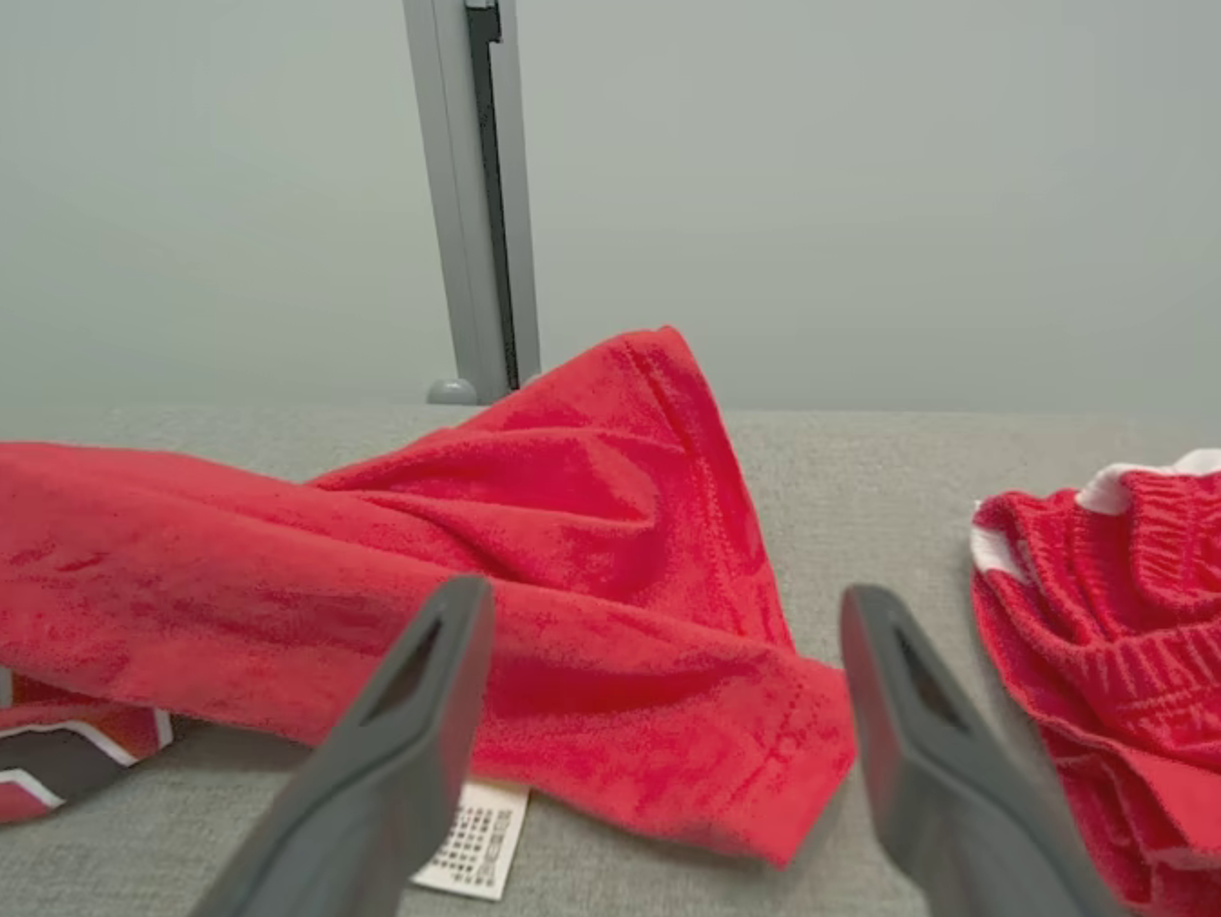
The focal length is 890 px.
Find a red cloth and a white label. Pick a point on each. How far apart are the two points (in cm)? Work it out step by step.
Red cloth: at (192, 588), depth ≈ 18.3 cm
White label: at (466, 872), depth ≈ 18.3 cm
Gap in the image plane ≈ 8.2 cm
Depth gap = 18.3 − 18.3 = 0.0 cm
Straight-line distance = √(gap in the image plane² + depth gap²) = √(8.2² + 0.0²) = 8.2 cm
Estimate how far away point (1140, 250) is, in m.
0.594
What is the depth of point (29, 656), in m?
0.177
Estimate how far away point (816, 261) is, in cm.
61.4
